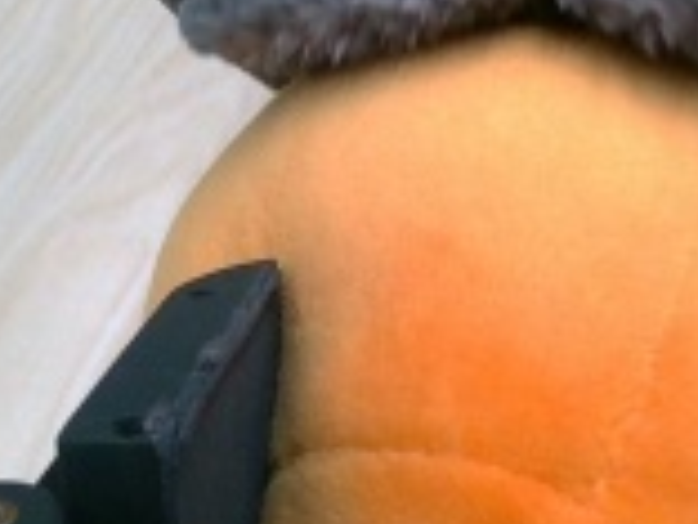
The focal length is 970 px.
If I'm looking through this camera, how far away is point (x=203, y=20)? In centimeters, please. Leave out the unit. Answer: 11.9
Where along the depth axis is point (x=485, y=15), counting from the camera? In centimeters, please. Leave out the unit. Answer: 10.9
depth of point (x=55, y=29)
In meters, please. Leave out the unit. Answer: 0.312
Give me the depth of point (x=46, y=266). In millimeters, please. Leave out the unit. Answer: 248
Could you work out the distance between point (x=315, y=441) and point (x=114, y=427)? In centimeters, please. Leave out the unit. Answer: 2.2
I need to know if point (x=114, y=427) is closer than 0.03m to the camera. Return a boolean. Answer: false
